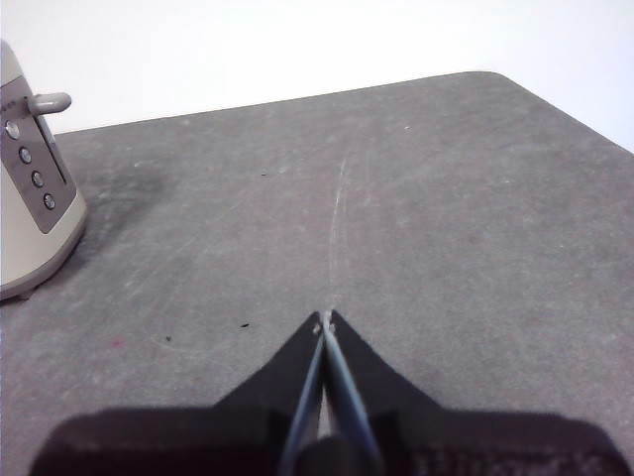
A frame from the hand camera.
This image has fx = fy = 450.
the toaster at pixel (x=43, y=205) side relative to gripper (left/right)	left
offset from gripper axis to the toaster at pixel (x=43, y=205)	22.7 cm to the left and 3.6 cm down
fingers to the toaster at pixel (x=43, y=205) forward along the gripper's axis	24.3 cm
